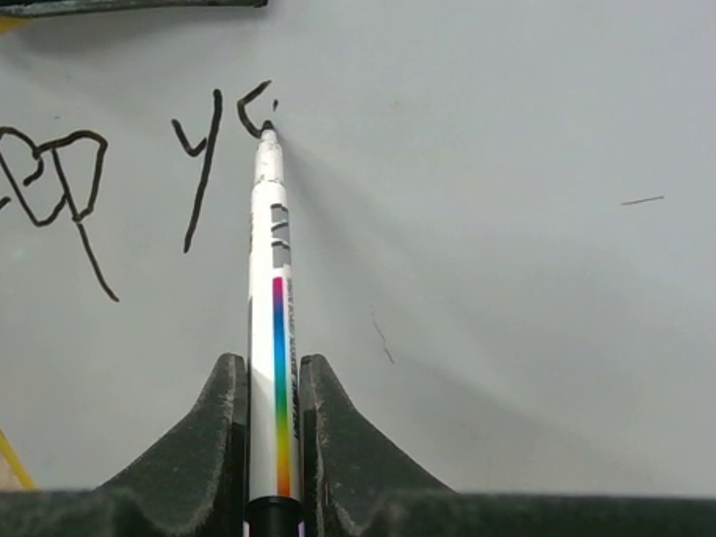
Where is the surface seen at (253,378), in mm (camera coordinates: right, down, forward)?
(-22, 22, 137)

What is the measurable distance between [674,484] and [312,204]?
0.526ft

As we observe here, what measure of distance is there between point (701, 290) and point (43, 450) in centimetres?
26.9

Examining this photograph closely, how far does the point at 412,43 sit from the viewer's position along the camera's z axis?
192mm

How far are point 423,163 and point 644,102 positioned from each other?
0.060m

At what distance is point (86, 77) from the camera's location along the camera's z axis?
8.21 inches

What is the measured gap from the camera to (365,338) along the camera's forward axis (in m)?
0.236

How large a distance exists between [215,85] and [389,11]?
0.182 feet

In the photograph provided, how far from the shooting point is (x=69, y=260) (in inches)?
9.57

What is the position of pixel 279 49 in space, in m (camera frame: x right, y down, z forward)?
(-0.023, -0.063, 0.197)

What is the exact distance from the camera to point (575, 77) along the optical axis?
191mm

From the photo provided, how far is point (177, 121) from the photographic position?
0.211 metres

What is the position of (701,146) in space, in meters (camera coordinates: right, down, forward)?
(0.091, -0.033, 0.195)

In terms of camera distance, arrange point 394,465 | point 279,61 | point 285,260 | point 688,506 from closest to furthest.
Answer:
point 688,506, point 394,465, point 285,260, point 279,61

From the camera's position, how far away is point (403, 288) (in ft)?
0.739

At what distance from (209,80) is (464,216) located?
0.287 ft

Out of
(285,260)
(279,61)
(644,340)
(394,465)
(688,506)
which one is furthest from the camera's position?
(644,340)

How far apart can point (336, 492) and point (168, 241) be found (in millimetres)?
172

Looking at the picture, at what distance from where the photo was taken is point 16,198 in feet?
0.766

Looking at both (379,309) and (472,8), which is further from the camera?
(379,309)

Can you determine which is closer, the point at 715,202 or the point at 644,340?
the point at 715,202

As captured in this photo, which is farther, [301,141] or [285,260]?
[301,141]

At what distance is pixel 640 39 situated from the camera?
185mm
